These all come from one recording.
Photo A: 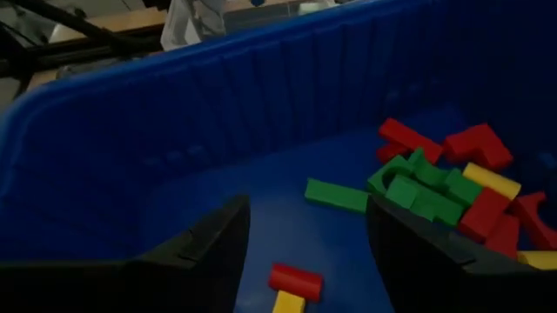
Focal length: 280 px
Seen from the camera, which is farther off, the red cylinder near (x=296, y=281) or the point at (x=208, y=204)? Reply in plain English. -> The point at (x=208, y=204), I'd say.
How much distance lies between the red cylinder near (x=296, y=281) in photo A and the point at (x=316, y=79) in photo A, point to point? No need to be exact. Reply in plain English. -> That's roughly 24 cm.
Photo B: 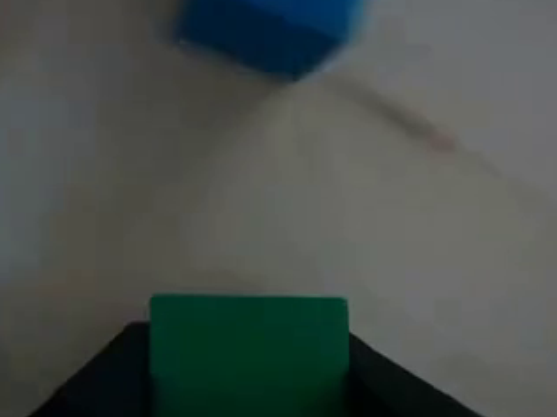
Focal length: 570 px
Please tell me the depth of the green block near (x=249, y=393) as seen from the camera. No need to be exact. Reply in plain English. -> About 8 cm.
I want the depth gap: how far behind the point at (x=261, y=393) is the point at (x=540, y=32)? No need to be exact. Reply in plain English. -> 6 cm.
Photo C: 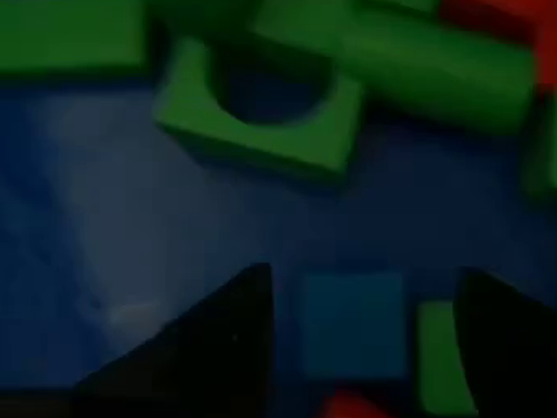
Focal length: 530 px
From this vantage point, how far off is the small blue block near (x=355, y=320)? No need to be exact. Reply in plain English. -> Roughly 15 cm from the viewpoint.
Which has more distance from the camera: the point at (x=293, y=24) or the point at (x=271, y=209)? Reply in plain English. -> The more distant is the point at (x=271, y=209).
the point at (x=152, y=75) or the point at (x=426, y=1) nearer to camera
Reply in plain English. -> That's the point at (x=426, y=1).
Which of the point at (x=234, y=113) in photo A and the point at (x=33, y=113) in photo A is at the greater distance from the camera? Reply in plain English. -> It's the point at (x=234, y=113) in photo A.
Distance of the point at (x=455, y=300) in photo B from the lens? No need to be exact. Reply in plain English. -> 13 cm from the camera.
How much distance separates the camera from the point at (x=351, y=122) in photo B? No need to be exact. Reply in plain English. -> Approximately 13 cm.
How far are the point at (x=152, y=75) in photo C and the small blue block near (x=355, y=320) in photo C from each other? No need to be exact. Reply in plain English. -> roughly 11 cm
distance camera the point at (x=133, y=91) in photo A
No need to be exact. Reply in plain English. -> Roughly 30 cm from the viewpoint.
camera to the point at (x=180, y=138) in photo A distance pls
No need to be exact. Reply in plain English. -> About 37 cm from the camera.
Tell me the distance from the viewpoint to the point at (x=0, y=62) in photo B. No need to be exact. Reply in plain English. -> Around 11 cm.
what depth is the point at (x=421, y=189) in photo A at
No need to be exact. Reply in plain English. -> The camera is 35 cm from the point at (x=421, y=189) in photo A.
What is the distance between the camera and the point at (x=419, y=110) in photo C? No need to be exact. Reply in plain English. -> That's 16 cm.
